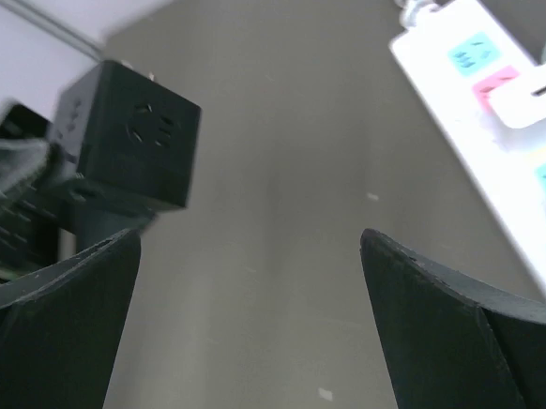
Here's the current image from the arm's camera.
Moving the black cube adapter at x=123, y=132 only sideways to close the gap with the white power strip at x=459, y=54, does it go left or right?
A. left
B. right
B
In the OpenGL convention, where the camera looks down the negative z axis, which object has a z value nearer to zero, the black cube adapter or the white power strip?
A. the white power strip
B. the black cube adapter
B
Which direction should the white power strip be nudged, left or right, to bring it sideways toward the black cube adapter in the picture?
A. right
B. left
B
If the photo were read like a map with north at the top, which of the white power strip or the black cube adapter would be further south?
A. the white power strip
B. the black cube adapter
B
